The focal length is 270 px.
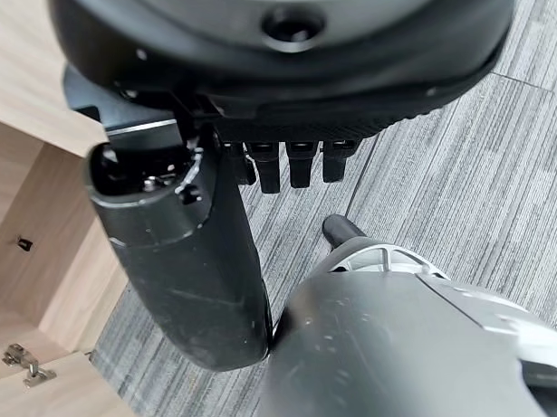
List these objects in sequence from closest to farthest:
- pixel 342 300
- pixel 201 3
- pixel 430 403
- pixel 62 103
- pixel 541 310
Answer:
pixel 201 3
pixel 430 403
pixel 342 300
pixel 62 103
pixel 541 310

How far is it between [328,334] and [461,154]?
2.083 ft

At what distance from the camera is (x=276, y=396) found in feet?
0.245

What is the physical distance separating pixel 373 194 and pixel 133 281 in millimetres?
576

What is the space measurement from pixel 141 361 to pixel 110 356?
0.236 feet

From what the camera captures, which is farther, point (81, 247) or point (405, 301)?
point (81, 247)

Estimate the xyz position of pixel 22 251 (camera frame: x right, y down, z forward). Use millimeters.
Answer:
(-511, 87, 541)

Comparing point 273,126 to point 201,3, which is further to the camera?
point 273,126

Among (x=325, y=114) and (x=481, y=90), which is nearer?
(x=325, y=114)

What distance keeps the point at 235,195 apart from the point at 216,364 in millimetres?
55

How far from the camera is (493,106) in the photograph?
590 millimetres

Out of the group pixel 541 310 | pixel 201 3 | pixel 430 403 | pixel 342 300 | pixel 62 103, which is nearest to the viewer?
pixel 201 3

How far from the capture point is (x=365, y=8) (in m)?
0.040

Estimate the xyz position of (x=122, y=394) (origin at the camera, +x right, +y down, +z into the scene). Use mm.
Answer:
(-335, 400, 581)

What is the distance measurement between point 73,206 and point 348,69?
64.5cm

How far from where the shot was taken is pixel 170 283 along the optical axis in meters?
0.064

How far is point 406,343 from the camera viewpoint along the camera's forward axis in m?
0.079

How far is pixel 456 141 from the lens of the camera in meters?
0.587

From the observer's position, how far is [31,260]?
0.533 meters

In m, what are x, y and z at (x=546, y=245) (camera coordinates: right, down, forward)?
(0.510, 0.071, 0.528)

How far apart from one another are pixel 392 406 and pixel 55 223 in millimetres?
667

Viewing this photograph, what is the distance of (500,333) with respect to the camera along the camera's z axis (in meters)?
0.061

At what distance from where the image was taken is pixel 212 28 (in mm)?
41
